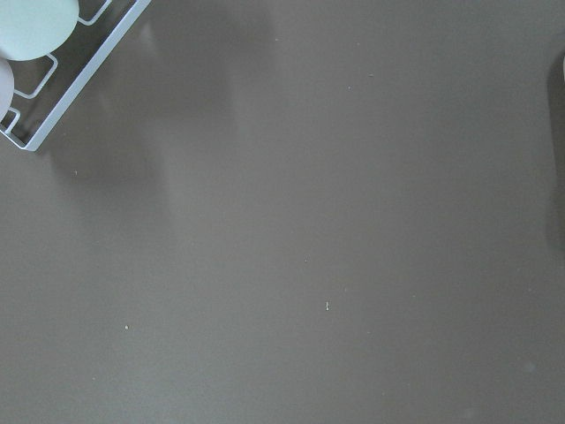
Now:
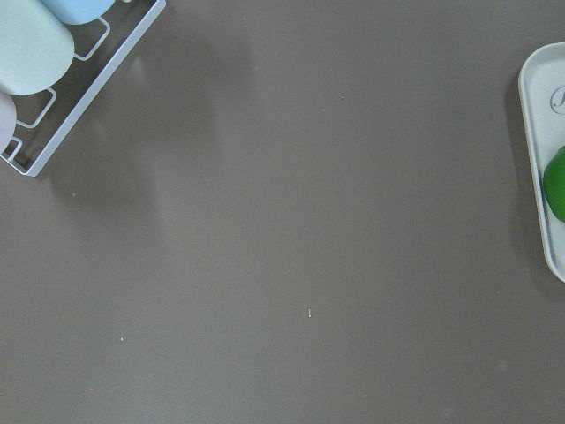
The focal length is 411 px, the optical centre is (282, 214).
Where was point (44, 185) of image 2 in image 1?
[44, 161]
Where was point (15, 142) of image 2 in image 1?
[12, 113]
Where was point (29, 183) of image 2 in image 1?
[28, 158]
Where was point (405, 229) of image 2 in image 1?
[433, 220]
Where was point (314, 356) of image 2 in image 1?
[330, 351]
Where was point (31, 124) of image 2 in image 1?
[30, 94]
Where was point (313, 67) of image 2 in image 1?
[340, 40]
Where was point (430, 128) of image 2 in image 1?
[465, 111]
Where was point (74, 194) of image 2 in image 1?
[76, 172]
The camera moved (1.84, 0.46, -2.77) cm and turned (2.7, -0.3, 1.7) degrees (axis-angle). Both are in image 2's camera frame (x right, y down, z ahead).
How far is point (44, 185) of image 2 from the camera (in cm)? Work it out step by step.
In image 1: (44, 161)
Lens distortion: small
Without the rotation = (44, 161) rotated by (-2.7, 0.3, -1.7) degrees = (47, 188)
Shift in x = 47 - 44 = 3 px, too small to triangulate
Depth: about 42.2 cm
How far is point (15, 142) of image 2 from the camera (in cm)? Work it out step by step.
In image 1: (12, 113)
Lens distortion: small
Without the rotation = (12, 113) rotated by (-2.7, 0.3, -1.7) degrees = (15, 141)
Shift in y = 141 - 142 = -1 px, too small to triangulate
Depth: about 42.5 cm
